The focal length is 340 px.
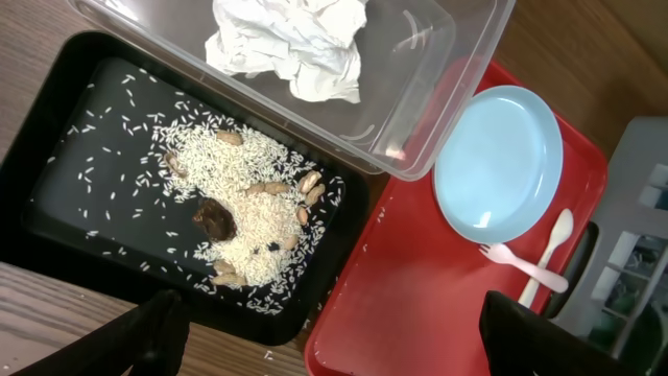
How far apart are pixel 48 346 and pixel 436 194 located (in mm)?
401

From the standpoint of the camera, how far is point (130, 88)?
0.285 m

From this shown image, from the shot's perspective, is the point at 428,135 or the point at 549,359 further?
the point at 428,135

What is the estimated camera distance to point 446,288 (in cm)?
42.3

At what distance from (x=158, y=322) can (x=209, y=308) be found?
279 mm

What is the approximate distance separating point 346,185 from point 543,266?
0.311 metres

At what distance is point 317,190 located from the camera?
349 mm

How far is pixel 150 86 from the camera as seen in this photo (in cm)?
28.9

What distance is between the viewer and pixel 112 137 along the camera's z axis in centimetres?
28.7

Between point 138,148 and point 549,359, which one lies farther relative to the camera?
point 138,148

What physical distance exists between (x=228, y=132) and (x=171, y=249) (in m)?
0.122

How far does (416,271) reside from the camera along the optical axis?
0.404 meters

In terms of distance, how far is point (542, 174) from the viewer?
1.396 ft

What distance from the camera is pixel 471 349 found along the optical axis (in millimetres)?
453

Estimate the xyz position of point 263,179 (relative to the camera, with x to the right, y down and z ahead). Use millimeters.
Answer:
(-70, -10, 330)

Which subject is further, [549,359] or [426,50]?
[426,50]

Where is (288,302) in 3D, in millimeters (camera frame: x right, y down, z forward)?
(-49, 120, 359)
